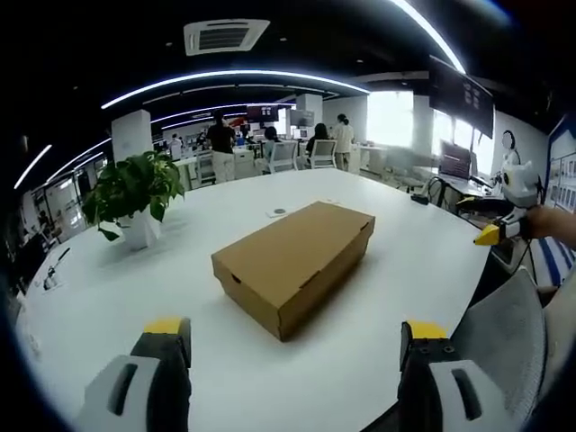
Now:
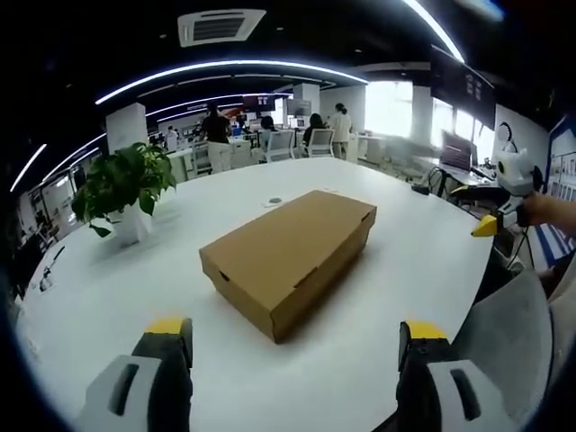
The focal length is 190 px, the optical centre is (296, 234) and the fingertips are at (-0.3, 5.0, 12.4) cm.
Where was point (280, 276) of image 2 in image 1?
[286, 278]
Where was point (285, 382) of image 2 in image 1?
[289, 377]
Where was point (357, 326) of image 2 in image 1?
[357, 327]
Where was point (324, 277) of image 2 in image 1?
[325, 282]
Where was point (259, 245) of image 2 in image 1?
[267, 251]
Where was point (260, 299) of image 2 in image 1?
[269, 298]
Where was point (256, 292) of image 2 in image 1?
[265, 292]
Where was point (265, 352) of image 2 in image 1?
[270, 350]
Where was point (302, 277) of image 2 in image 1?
[307, 279]
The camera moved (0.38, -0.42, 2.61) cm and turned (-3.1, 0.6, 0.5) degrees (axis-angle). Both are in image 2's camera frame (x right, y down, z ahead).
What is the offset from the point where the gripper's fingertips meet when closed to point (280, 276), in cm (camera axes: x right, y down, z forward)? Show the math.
Same point in image 1: (286, 278)
Lens distortion: small
Corrected for the turn = (286, 278) rotated by (3.1, -0.6, -0.5) degrees = (284, 267)
Disparity in y = 267 - 276 = -9 px, too small to triangulate
Depth ≈ 21.6 cm
Right of the camera = (x - centre x) * depth / focal length = (280 - 296) * 21.6 / 190 = -1.8 cm
Down from the camera = (y - centre y) * depth / focal length = (276 - 234) * 21.6 / 190 = 4.8 cm
Offset = (right, down, depth) - fingertips = (-1.8, 4.8, 21.6) - (-0.3, 5.0, 12.4) = (-1.5, -0.2, 9.2) cm
Would closing now pinch that exact spot? no
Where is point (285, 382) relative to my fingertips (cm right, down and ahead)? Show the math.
Same point in image 1: (289, 377)
Lens distortion: too large to triangulate
Depth ≈ 18.2 cm
Right of the camera ≈ -1.4 cm
Down from the camera ≈ 18.1 cm
Offset = (right, down, depth) - fingertips = (-1.4, 18.1, 18.2) - (-0.3, 5.0, 12.4) = (-1.1, 13.1, 5.8) cm
Would closing now pinch that exact spot? no
